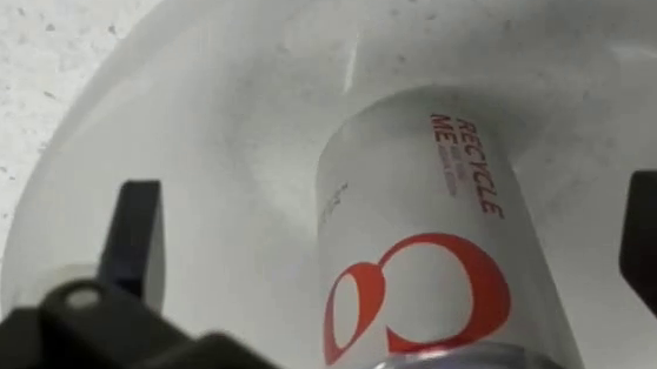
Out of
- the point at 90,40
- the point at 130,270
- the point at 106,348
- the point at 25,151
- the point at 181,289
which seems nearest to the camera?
the point at 106,348

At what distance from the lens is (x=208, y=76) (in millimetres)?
246

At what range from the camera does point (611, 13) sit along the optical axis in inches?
9.53

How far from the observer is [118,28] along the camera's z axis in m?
0.237

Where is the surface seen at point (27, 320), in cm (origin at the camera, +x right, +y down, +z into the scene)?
(-4.1, 1.9, 11.6)

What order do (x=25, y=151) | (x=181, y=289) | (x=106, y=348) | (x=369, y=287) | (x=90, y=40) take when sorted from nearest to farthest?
(x=106, y=348)
(x=369, y=287)
(x=90, y=40)
(x=25, y=151)
(x=181, y=289)

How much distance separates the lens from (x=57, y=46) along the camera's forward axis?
24.0cm

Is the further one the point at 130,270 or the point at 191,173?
the point at 191,173

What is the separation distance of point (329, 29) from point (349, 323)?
0.085 m

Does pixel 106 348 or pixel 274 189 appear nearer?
pixel 106 348

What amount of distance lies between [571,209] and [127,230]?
0.181 metres

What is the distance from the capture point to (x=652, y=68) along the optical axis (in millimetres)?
253

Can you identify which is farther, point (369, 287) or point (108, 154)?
point (108, 154)

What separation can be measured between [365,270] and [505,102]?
0.079 metres

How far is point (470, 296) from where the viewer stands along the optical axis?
19.3 cm

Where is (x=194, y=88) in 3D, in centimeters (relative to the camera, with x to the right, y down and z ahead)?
(-3.9, -2.8, 24.8)

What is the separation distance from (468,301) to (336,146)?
3.04 inches

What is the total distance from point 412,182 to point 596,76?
0.229 ft

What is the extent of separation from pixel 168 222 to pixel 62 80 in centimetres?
5.7

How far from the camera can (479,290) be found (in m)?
0.194

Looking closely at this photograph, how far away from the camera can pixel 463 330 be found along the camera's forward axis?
18.6 cm

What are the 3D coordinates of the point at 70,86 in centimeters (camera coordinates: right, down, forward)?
(-7.7, -2.9, 24.8)

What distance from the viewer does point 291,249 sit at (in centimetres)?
28.8
